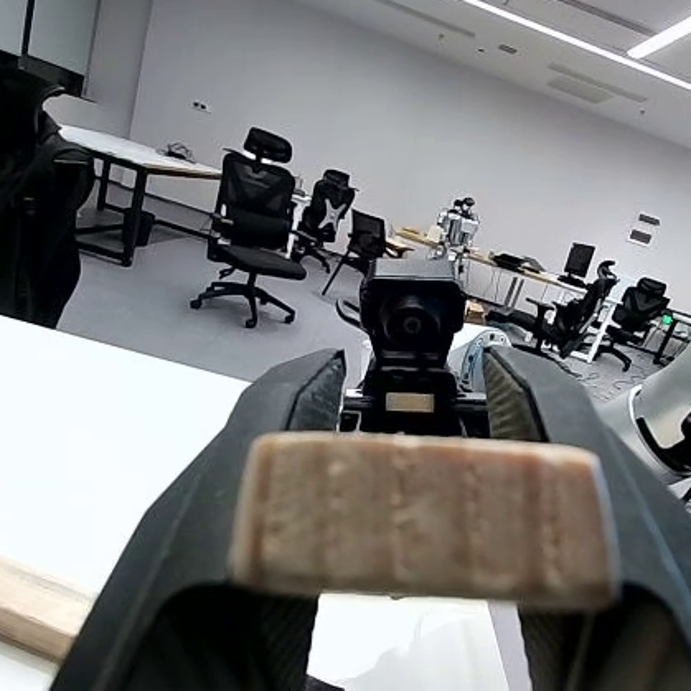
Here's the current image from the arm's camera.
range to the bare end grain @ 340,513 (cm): 5
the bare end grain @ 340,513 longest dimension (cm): 4
